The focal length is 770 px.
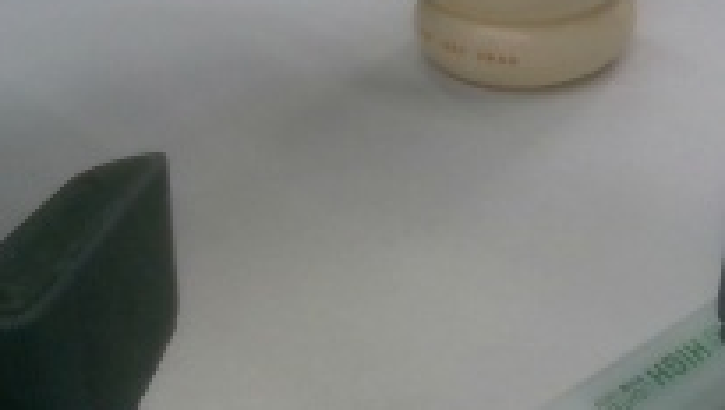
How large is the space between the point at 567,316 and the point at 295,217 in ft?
0.347

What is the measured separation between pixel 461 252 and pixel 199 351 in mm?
91

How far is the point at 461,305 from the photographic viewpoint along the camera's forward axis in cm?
24.4

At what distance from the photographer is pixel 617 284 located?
9.59 inches

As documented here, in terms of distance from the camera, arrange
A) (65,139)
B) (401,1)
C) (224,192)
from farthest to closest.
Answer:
(401,1), (65,139), (224,192)

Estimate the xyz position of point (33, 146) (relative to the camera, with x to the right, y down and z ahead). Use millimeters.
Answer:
(-147, -26, 346)

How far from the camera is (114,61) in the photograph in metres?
0.401

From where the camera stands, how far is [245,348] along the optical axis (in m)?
0.241

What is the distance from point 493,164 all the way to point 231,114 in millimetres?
124

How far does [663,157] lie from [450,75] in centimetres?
10.6

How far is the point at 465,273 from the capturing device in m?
0.255

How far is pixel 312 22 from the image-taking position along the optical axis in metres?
0.414

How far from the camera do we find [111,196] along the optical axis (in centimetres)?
8.3

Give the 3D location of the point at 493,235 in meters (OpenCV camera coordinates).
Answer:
(0.045, 0.010, 0.268)

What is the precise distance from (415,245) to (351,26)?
6.94 inches

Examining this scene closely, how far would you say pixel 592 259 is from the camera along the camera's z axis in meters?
0.253

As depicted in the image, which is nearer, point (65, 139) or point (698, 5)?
point (65, 139)

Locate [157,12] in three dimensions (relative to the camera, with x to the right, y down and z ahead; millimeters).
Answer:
(-120, -114, 447)

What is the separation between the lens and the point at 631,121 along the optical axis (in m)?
0.311

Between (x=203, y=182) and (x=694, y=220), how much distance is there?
185 millimetres

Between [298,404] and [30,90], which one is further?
[30,90]

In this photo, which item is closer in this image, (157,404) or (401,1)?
(157,404)

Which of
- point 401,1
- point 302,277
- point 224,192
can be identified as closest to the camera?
point 302,277
